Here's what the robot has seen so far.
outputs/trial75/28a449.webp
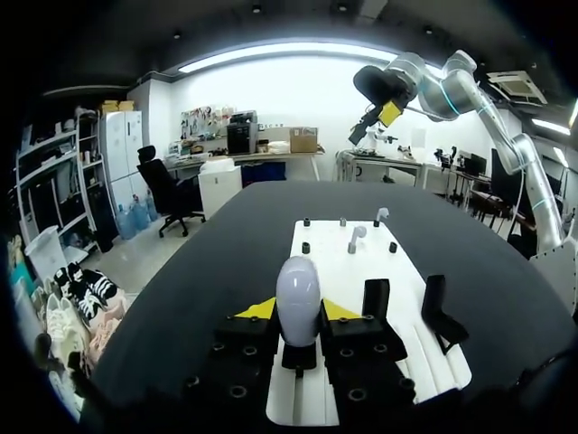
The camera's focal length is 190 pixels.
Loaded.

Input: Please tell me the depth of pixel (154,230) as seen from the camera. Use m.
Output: Its depth is about 2.05 m.
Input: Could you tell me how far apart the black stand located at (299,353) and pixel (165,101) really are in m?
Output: It's about 4.25 m.
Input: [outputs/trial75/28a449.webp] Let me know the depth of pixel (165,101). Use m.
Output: That's 2.33 m.
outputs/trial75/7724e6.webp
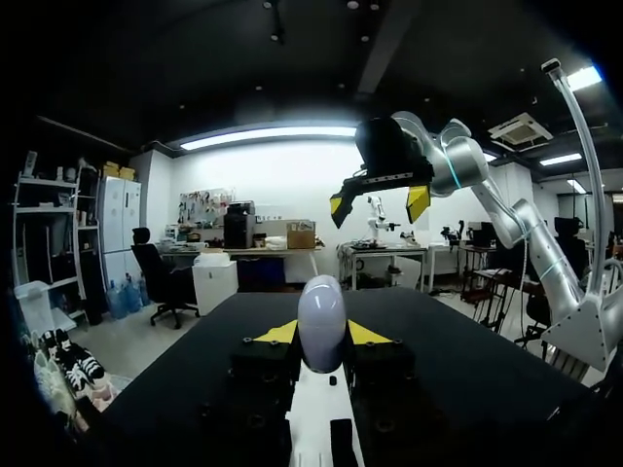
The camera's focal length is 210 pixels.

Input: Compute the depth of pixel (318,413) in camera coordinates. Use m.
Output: 0.19 m from the camera.
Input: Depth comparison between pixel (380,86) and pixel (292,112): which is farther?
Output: Pixel (292,112) is further away.
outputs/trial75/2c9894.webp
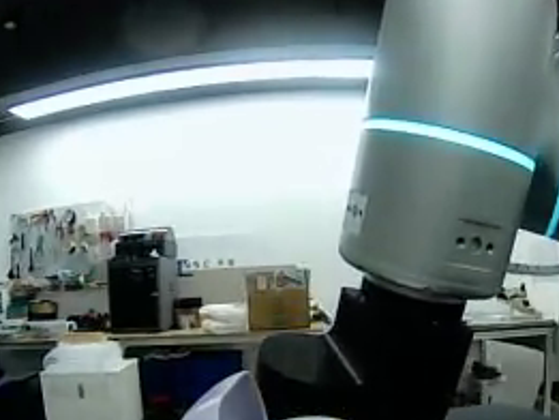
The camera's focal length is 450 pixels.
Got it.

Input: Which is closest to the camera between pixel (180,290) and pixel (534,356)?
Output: Pixel (534,356) is nearer.
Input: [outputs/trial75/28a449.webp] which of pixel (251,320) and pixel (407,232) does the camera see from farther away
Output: Pixel (407,232) lies farther out.
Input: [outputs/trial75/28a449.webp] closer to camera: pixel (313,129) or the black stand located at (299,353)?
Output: the black stand located at (299,353)
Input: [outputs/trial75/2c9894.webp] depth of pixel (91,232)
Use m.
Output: It's 3.30 m away.
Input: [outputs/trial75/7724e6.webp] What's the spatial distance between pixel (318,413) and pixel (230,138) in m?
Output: approx 3.32 m
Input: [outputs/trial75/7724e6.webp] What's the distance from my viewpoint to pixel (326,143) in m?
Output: The camera is 3.14 m from pixel (326,143).
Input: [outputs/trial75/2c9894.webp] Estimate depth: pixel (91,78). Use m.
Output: It's 3.28 m away.
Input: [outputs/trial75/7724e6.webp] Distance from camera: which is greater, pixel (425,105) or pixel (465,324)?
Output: Pixel (425,105).
